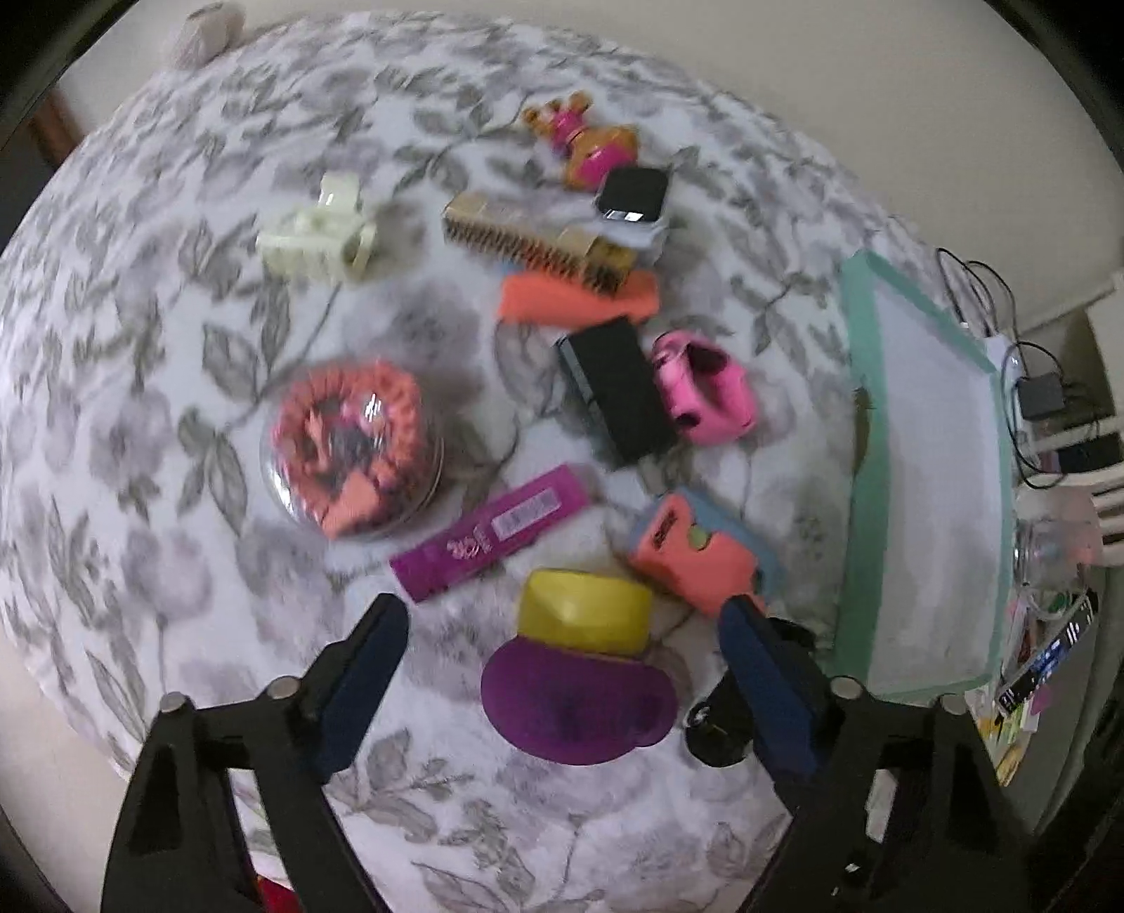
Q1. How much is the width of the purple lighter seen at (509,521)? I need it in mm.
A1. 19 millimetres.

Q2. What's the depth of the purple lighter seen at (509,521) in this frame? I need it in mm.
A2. 156 millimetres.

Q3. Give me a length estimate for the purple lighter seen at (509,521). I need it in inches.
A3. 3.0 inches.

